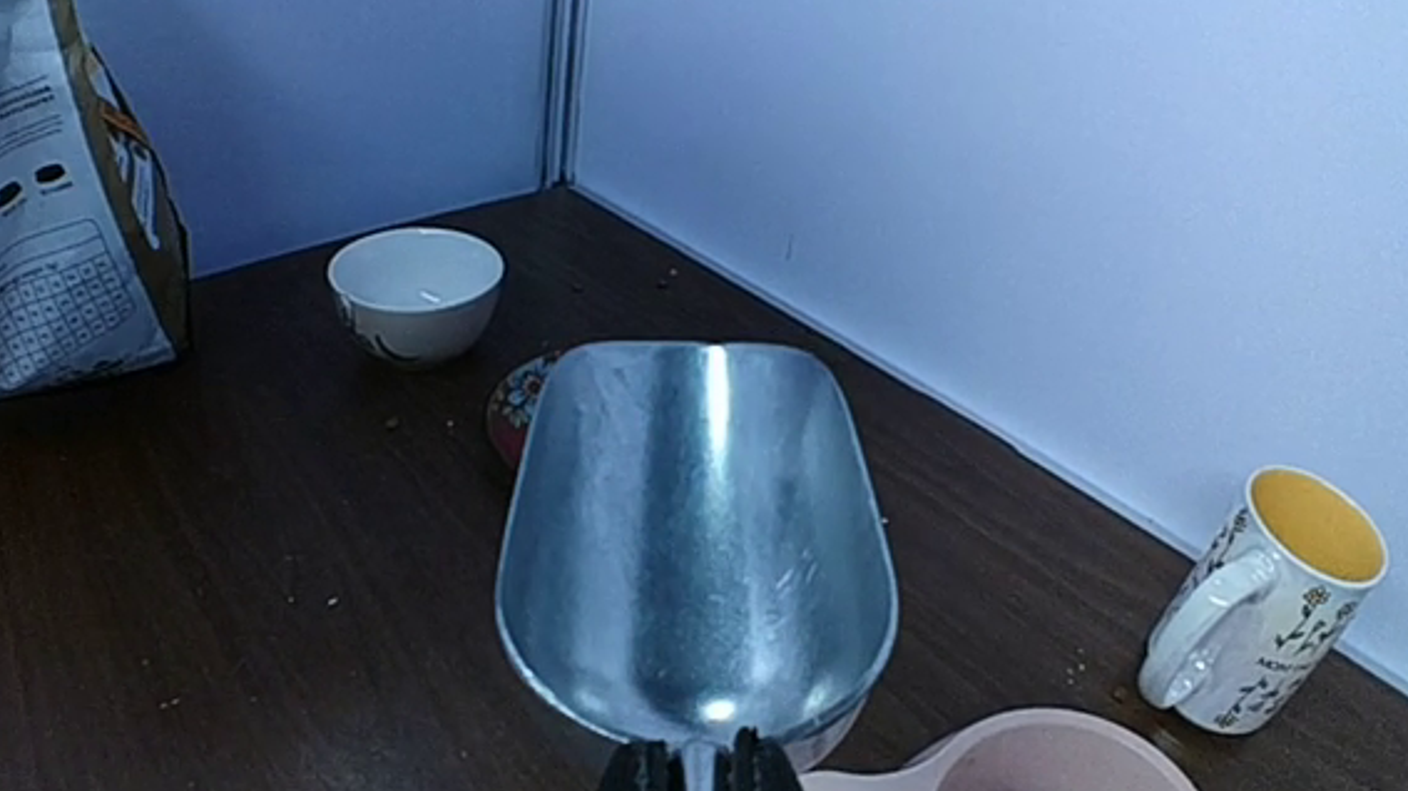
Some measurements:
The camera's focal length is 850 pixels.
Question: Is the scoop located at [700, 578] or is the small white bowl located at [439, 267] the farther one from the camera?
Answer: small white bowl

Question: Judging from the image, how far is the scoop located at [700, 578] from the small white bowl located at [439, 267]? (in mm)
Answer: 482

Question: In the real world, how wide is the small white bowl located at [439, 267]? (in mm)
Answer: 102

